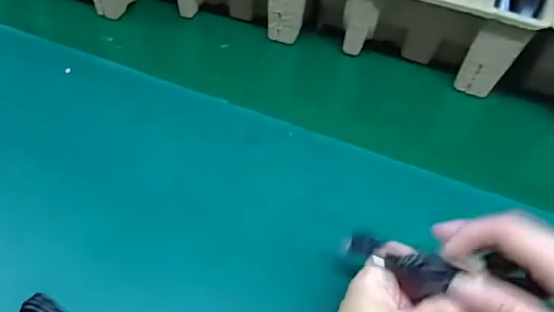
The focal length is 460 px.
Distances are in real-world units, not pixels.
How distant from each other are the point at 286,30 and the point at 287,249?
0.838 feet

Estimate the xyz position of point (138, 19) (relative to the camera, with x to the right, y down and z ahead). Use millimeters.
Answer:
(-186, -183, 577)

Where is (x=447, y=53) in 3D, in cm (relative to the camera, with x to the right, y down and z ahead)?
(18.0, -11.4, 53.4)

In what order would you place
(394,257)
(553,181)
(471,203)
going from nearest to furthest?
(394,257)
(471,203)
(553,181)

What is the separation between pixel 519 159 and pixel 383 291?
31.5 centimetres

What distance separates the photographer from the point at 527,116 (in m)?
0.53

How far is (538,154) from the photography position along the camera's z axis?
538 mm

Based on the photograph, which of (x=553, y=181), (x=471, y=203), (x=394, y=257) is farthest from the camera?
(x=553, y=181)

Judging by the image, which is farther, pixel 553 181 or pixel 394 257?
pixel 553 181

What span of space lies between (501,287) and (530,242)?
0.03m

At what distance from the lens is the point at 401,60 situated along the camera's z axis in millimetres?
560

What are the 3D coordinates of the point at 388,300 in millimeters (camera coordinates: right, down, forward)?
(65, 87, 308)

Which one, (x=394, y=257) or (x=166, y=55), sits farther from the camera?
(x=166, y=55)

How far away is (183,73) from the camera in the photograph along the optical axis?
599 mm

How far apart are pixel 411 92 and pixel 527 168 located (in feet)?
0.46

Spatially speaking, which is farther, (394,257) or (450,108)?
(450,108)

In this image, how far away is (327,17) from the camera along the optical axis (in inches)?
21.89

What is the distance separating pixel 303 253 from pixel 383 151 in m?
0.20

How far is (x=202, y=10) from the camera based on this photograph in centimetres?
58.8

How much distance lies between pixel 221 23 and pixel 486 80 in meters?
0.31

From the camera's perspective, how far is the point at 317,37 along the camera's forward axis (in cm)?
58.1

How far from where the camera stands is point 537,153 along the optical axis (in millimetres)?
538

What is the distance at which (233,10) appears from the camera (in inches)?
23.07
